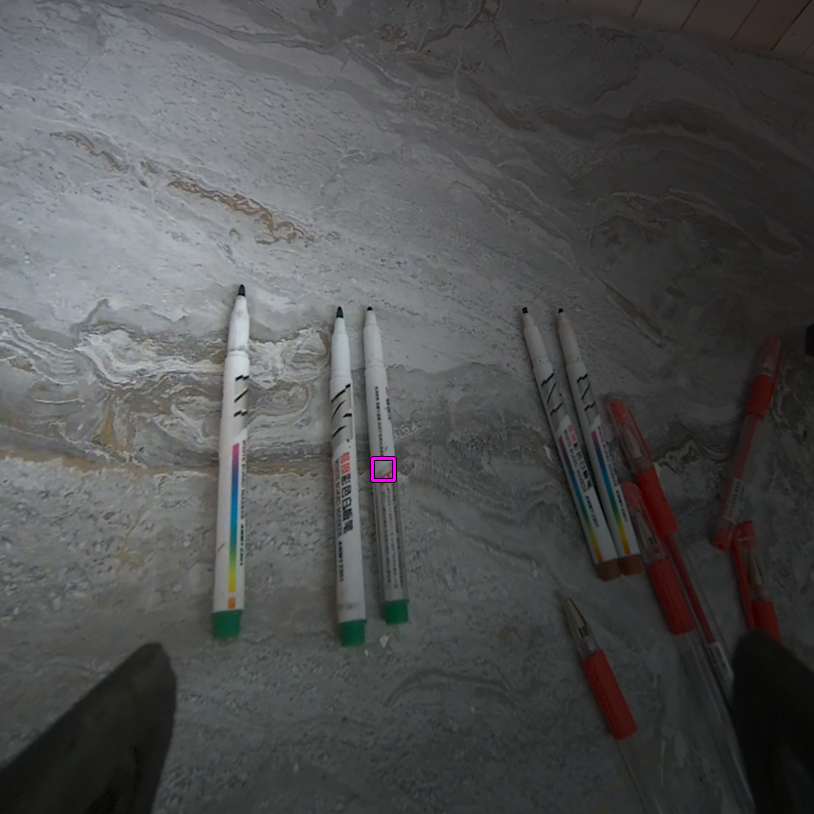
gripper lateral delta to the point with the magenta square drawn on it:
left: 1.1 inches
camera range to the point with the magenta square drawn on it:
9.2 inches
